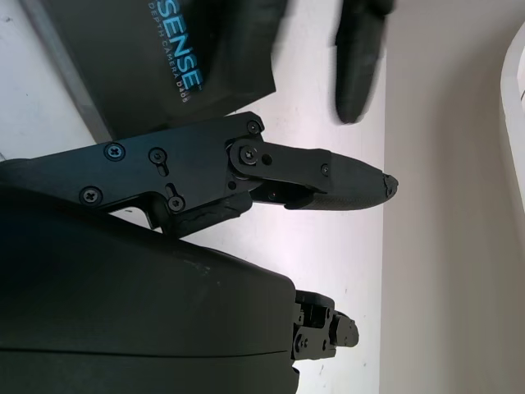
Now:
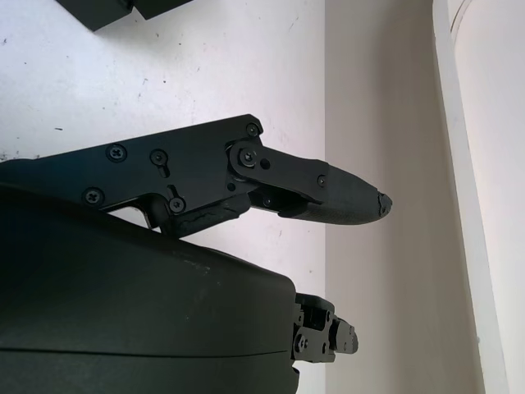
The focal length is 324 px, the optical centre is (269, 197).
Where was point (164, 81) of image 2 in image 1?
hidden
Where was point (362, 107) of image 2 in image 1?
[420, 179]
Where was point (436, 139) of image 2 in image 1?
[508, 219]
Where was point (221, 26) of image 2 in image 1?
[291, 101]
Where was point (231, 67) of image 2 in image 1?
[298, 141]
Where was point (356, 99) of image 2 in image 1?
[413, 171]
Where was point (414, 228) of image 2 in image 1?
[486, 320]
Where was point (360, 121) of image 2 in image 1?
[418, 194]
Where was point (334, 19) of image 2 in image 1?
[390, 92]
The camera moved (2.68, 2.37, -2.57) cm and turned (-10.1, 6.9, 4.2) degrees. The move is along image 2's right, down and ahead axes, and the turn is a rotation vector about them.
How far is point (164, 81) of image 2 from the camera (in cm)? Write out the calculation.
In image 1: hidden, so can't triangulate
Depth: about 27.8 cm
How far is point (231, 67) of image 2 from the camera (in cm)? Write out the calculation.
In image 1: (298, 141)
Lens distortion: small
Without the rotation = (298, 141) rotated by (10.1, -6.9, -4.2) degrees = (253, 79)
Disparity in x = 253 - 231 = 22 px
Pixels from centre = 253 - 269 = -16 px
Depth = (focal length * move right - pixels from centre * move ahead) / disparity = (324 * 2.68 - (-16) * (-2.57)) / 22 = (868.32 - 41.12) / 22 = 827.2 / 22 = 37.6 cm
